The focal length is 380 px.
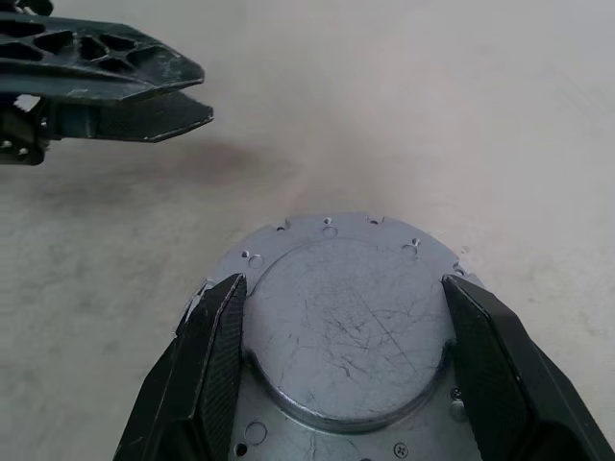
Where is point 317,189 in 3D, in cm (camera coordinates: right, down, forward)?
(0.7, -1.9, 17.9)

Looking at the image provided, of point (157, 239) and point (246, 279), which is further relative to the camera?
point (157, 239)

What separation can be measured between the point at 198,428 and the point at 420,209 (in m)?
0.134

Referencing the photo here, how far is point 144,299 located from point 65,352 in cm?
3.0

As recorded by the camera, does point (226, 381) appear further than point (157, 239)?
No

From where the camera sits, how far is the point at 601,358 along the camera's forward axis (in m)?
0.122

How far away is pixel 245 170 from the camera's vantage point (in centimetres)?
18.8

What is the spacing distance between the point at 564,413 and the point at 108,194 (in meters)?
0.184

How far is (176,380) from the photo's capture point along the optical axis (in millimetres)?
66

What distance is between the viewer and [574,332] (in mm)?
128

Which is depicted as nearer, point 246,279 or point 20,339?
point 246,279

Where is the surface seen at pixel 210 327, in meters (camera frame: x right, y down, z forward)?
(-0.019, 0.020, 0.077)

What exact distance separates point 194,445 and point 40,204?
6.32 inches

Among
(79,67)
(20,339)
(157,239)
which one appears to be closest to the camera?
(79,67)

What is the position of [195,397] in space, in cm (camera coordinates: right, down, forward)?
(-1.8, 2.8, 6.3)

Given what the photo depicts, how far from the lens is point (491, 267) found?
0.147 metres

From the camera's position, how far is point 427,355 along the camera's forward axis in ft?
0.295

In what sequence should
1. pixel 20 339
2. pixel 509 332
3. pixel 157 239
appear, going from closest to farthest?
1. pixel 509 332
2. pixel 20 339
3. pixel 157 239

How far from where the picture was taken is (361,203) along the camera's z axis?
0.173 m

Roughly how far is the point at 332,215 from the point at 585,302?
0.098m

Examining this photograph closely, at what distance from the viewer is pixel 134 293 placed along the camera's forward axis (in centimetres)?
14.3

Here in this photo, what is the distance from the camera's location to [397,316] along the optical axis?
97 millimetres

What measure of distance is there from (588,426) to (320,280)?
0.063 metres
